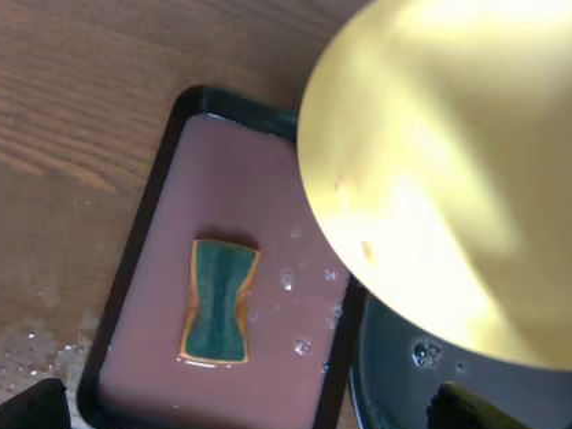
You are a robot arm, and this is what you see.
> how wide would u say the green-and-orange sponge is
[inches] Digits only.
1.7
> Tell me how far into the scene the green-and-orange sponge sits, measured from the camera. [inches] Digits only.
13.5
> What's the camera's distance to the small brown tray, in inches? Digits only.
13.8
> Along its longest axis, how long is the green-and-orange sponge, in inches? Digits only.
3.7
